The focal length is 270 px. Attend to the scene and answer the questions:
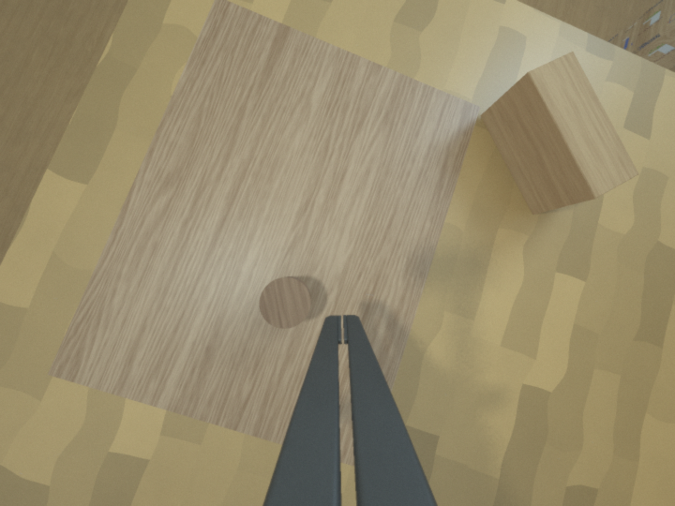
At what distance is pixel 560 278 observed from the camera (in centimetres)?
28.3

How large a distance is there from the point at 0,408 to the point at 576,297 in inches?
21.20

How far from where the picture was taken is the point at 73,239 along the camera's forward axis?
0.237 m

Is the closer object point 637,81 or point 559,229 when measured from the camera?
point 559,229

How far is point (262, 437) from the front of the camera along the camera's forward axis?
0.790 feet

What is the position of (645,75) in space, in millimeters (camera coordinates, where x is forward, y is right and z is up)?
(312, 357, 206)

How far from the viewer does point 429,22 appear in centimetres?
28.8

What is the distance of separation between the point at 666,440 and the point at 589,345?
13.0 cm

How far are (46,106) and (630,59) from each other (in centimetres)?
161.5

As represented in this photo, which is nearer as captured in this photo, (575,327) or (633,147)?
(575,327)

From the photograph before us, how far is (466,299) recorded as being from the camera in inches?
10.65

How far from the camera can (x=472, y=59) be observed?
29.0 cm

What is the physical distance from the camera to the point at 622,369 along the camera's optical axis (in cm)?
28.3

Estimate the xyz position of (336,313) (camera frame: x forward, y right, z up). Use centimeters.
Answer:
(25.5, -0.1, -5.7)

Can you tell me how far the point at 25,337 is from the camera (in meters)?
0.227

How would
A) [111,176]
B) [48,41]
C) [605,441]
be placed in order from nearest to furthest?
[111,176], [605,441], [48,41]

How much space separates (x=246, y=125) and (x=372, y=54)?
15.0 cm
